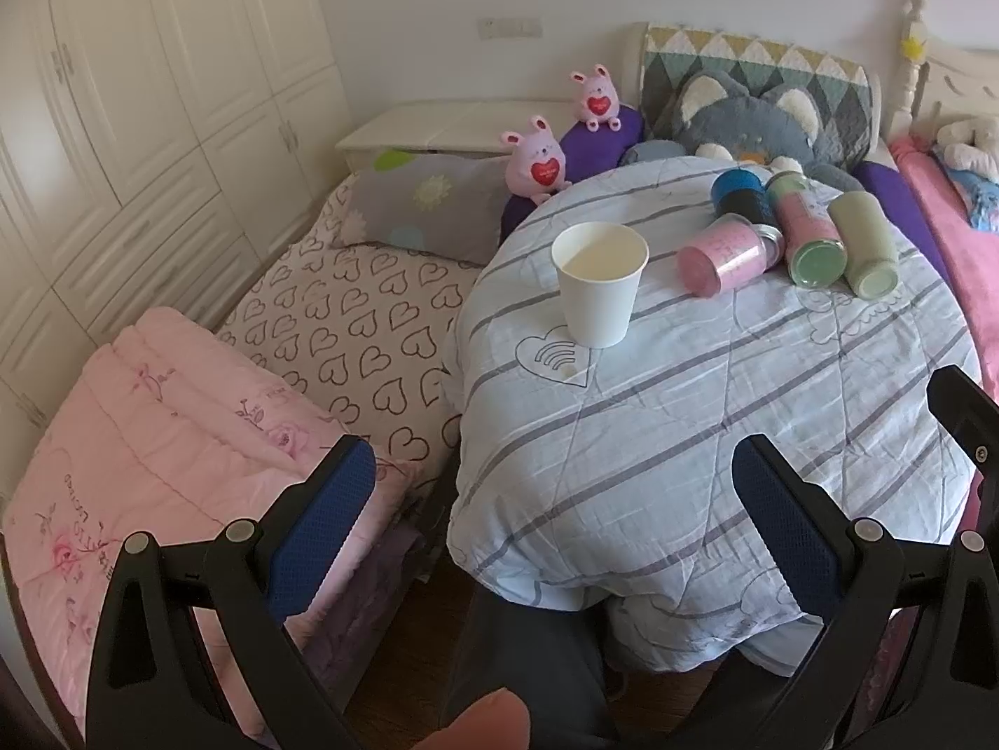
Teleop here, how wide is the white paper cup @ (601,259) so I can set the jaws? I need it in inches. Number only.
2.4
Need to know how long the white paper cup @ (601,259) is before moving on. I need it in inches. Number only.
3.9
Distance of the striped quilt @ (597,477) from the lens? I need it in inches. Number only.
11.3
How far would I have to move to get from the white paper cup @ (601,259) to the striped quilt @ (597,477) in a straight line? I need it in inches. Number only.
6.7
